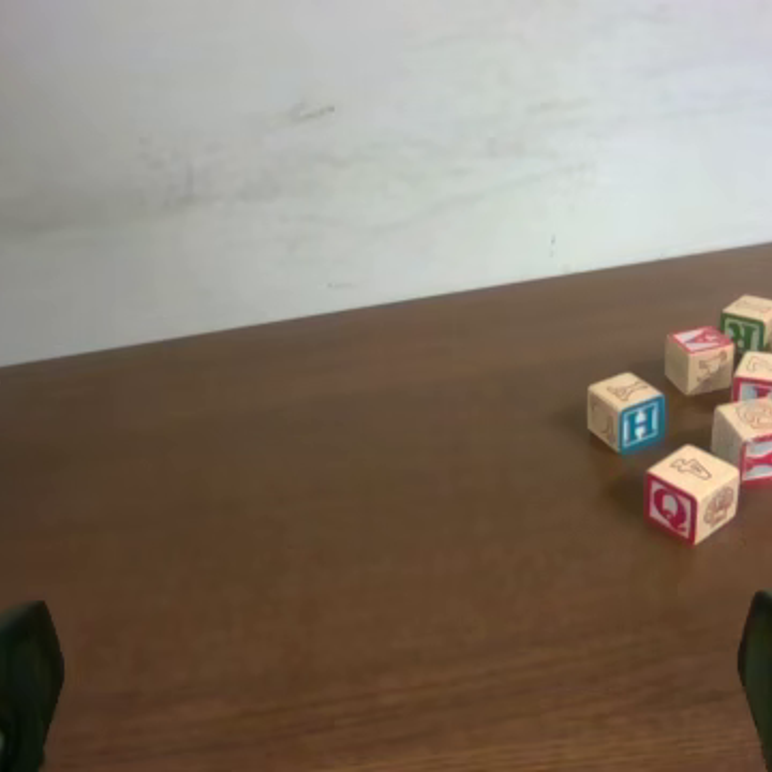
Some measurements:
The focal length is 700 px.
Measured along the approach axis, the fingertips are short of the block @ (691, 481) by 7.9 in.
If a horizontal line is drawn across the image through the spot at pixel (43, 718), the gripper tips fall above it.
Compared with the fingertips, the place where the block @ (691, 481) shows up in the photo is higher.
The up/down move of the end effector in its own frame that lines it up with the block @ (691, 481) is 4.3 in down.
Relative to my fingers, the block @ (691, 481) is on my right.
